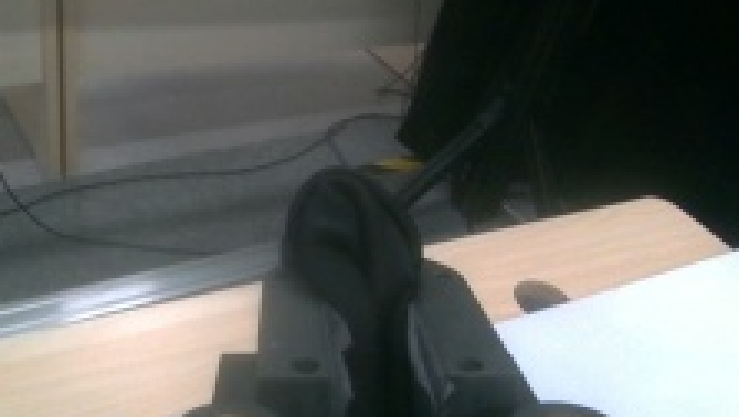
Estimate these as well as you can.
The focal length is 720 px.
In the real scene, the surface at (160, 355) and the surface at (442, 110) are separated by 1.35 m, point to point.
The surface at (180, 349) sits 0.44 m from the camera.
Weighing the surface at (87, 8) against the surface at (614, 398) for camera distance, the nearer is the surface at (614, 398).
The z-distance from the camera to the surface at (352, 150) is 1.93 m.
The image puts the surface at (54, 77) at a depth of 1.38 m.
